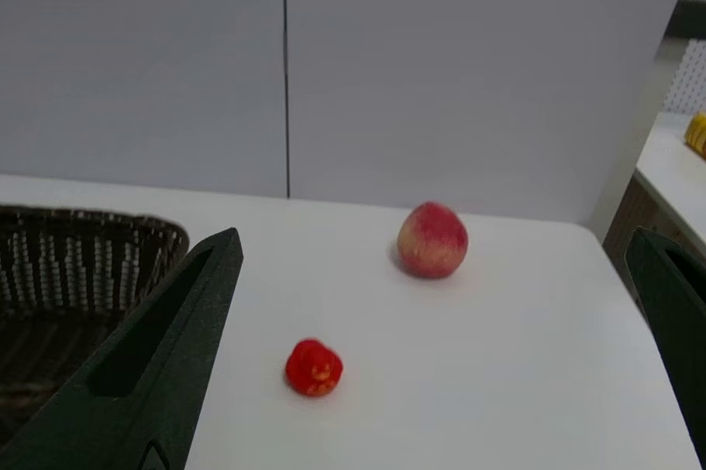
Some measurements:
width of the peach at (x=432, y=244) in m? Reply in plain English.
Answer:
The peach at (x=432, y=244) is roughly 0.072 meters across.
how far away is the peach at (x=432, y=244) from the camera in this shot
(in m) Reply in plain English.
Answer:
The peach at (x=432, y=244) lies at roughly 0.504 meters from the camera.
